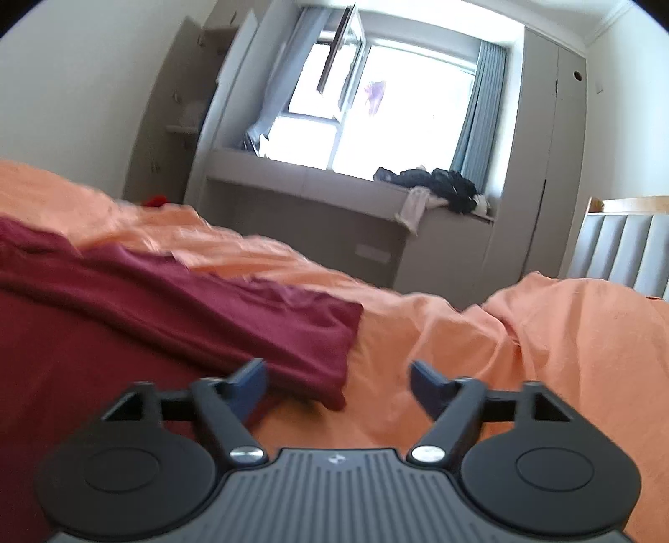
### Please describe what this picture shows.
The picture shows a bedroom viewed from above a gripper, with a maroon cloth item lying on orange bedding, and a bright window, curtains and cabinets in the background.

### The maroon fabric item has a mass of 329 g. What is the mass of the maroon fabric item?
329 g.

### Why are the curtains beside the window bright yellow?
They are not yellow; they are blue-grey.

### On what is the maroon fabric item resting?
On the orange bedding.

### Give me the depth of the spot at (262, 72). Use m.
1.92 meters

